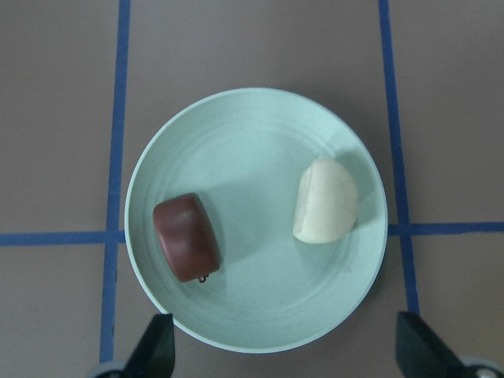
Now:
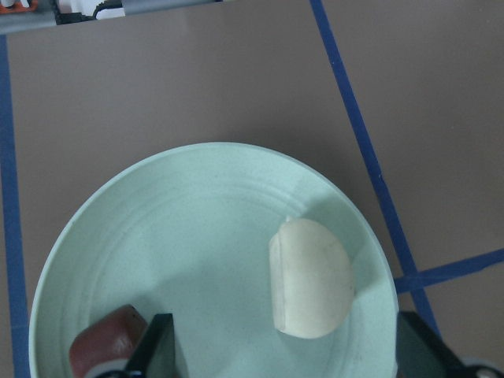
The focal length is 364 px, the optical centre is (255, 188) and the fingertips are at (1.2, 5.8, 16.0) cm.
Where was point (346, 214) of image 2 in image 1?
[364, 166]
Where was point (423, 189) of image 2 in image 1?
[431, 162]
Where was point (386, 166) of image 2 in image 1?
[405, 137]
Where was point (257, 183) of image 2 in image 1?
[302, 128]
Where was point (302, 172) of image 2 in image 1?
[338, 127]
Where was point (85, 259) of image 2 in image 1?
[168, 155]
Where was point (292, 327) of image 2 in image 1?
[306, 231]
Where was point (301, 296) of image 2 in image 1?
[317, 211]
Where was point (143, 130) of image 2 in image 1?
[222, 70]
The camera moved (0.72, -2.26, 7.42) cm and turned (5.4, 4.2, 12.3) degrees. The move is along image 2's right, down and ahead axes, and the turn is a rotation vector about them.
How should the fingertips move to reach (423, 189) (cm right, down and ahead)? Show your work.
Same point in image 1: (431, 162)
Lens distortion: small
With the camera's turn undone = (431, 162) rotated by (-5.4, -4.2, -12.3) degrees = (393, 164)
Disparity in x = 393 − 423 = -30 px
Pixels from centre = 393 − 255 = 138 px
Depth = (focal length × move right − pixels from centre × move ahead) / disparity = (364 × 0.72 − 138 × 7.42) / (-30) = (262.08 − 1023.96) / (-30) = -761.88 / (-30) = 25.4 cm
Right of the camera = (x − centre x) × depth / focal length = (423 − 255) × 25.4 / 364 = 11.7 cm
Down from the camera = (y − centre y) × depth / focal length = (189 − 188) × 25.4 / 364 = 0.1 cm
Offset = (right, down, depth) − fingertips = (11.7, 0.1, 25.4) − (1.2, 5.8, 16.0) = (10.5, -5.7, 9.4) cm
Would closing now pinch that exact spot? no
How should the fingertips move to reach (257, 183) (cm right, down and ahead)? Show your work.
Same point in image 1: (302, 128)
Lens distortion: small
With the camera's turn undone = (302, 128) rotated by (-5.4, -4.2, -12.3) degrees = (265, 157)
Disparity in y = 157 − 183 = -26 px
Pixels from centre = 157 − 188 = -31 px
Depth = (focal length × move down − pixels from centre × move ahead) / disparity = (364 × (-2.26) − (-31) × 7.42) / (-26) = (-822.64 − (-230.02)) / (-26) = -592.62 / (-26) = 22.8 cm
Right of the camera = (x − centre x) × depth / focal length = (257 − 255) × 22.8 / 364 = 0.1 cm
Down from the camera = (y − centre y) × depth / focal length = (183 − 188) × 22.8 / 364 = -0.3 cm
Offset = (right, down, depth) − fingertips = (0.1, -0.3, 22.8) − (1.2, 5.8, 16.0) = (-1.1, -6.1, 6.8) cm
Would closing now pinch that exact spot? no
